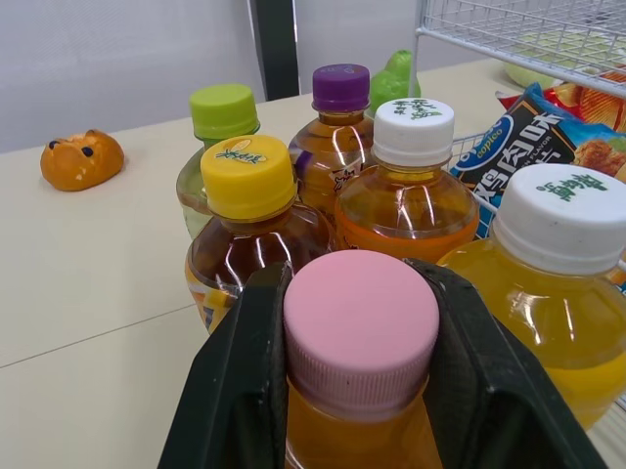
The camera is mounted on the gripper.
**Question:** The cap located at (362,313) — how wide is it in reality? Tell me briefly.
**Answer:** Around 2.8cm across.

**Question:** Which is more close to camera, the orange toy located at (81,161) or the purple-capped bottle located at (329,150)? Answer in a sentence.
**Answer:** The purple-capped bottle is closer to the camera.

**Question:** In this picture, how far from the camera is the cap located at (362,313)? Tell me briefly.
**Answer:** 7.5cm, roughly.

